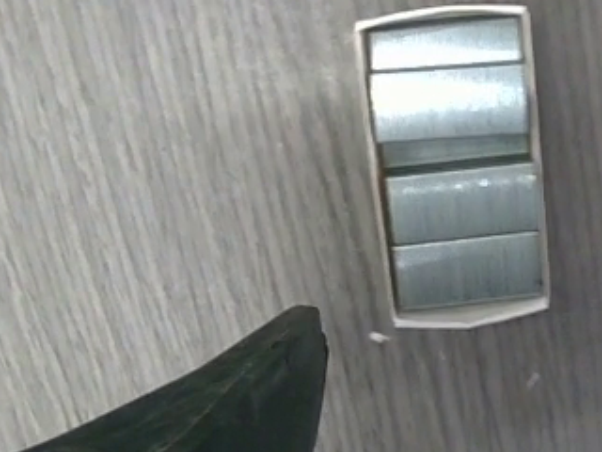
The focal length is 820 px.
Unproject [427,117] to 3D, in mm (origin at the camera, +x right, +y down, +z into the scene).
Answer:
(22, -19, 141)

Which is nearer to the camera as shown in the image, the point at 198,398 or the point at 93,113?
the point at 198,398

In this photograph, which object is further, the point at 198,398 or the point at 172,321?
the point at 172,321

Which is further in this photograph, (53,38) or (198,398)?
(53,38)

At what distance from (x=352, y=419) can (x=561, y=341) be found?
0.05 m

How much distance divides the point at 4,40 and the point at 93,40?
0.02 m

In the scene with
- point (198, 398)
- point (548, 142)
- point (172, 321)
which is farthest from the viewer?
point (172, 321)

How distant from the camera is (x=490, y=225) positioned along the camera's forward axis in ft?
0.47

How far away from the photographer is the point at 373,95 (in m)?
0.14

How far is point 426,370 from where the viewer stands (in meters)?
0.17

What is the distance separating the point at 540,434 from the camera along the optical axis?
0.17 m

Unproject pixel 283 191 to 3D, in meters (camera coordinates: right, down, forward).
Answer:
(-0.002, -0.007, 0.163)

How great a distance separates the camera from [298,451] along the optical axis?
0.13 metres

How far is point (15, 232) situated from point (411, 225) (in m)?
0.08

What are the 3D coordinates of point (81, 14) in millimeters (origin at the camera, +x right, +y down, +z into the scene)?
(-38, -39, 162)

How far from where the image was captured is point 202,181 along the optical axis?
0.17m

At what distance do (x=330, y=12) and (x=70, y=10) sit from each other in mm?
47

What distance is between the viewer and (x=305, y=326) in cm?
13.7

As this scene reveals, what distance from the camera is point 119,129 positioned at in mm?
166

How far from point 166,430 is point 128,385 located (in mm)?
89

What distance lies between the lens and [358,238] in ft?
0.54

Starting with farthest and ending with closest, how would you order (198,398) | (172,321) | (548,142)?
(172,321)
(548,142)
(198,398)

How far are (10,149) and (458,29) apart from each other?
8.9 cm
